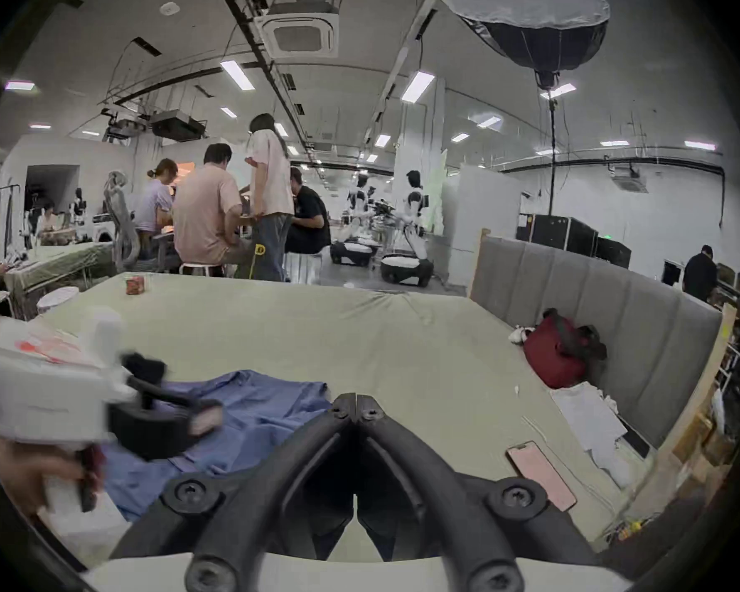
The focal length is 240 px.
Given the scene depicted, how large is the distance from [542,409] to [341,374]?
0.452 m

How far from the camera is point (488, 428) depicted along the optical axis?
354mm

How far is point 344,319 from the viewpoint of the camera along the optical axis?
69.8cm

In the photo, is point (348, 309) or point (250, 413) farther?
point (348, 309)

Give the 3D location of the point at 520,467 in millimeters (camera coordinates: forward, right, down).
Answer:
(266, 248, 279)

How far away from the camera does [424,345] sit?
2.033ft

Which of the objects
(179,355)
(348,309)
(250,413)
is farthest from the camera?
(348,309)

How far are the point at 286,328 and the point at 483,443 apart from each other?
0.530 metres

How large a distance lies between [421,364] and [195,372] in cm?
50.0

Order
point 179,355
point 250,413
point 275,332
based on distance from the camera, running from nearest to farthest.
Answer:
point 250,413, point 179,355, point 275,332

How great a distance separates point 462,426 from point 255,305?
0.657 meters

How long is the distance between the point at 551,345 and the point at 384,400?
0.464m

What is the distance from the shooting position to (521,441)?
1.046 ft

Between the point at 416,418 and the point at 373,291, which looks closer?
the point at 416,418

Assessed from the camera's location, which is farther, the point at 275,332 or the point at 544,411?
the point at 275,332

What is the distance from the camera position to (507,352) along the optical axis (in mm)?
615

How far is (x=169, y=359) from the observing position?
0.378 metres

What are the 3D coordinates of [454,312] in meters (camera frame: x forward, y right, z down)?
(0.856, 0.318, 0.063)

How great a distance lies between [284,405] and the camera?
0.337 meters

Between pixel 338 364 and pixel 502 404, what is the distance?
0.365 meters

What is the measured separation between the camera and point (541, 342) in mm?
541

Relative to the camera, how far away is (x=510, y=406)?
15.99 inches

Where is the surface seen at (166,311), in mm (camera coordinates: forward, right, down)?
(552, -628, 50)
